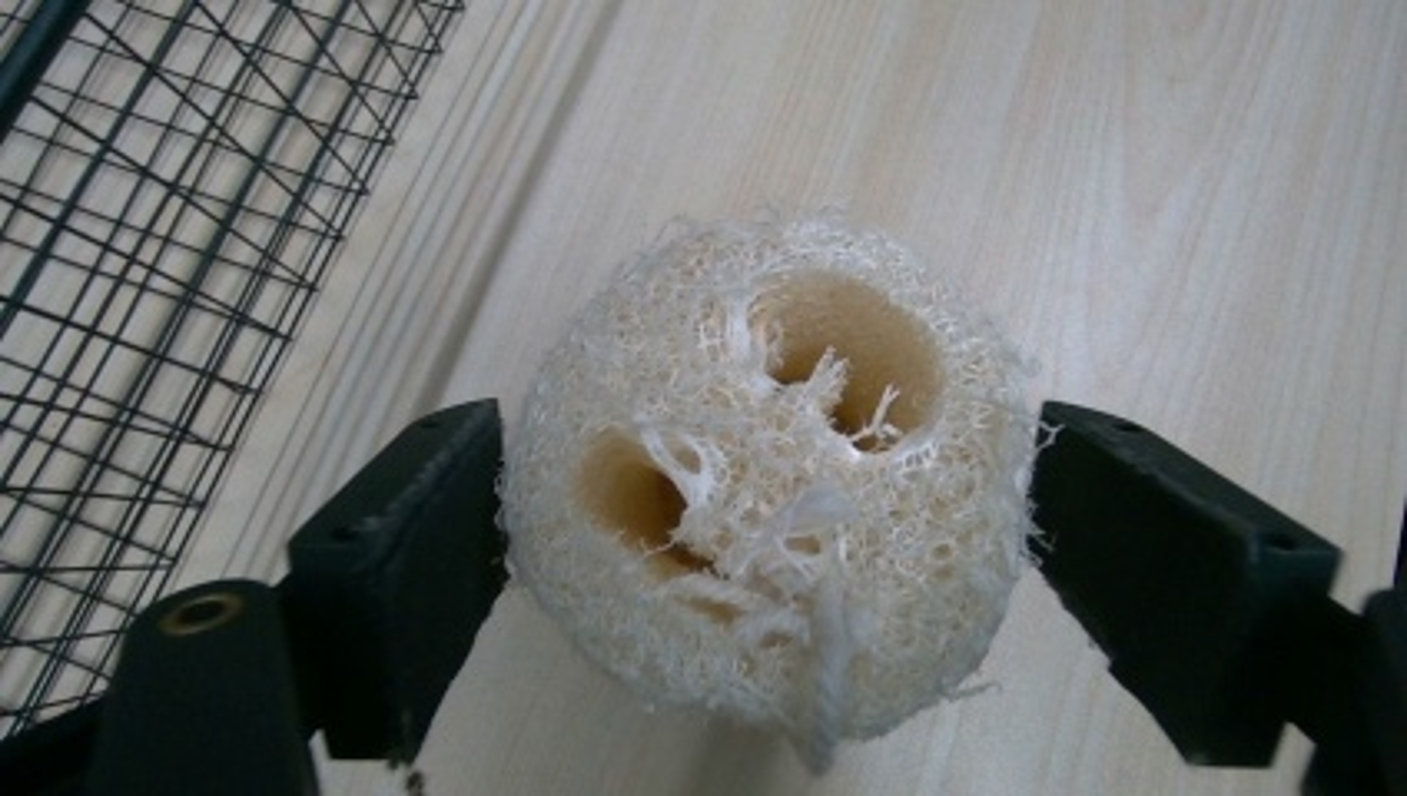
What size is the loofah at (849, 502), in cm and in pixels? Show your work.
Real size: about 5.9 cm
Edges: (539, 375), (1018, 571)
Size in the image = sqrt((1018 - 539)^2 + (571 - 375)^2) = 518 px
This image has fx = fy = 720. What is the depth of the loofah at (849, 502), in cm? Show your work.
Depth = focal length * real size / size in the image = 720 * 5.9 / 518 = 8.2 cm
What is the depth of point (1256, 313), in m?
0.165
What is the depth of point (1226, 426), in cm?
16.0
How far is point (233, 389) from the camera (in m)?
0.161
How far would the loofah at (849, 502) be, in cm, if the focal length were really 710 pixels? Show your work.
Depth = focal length * real size / size in the image = 710 * 5.9 / 518 = 8.1 cm
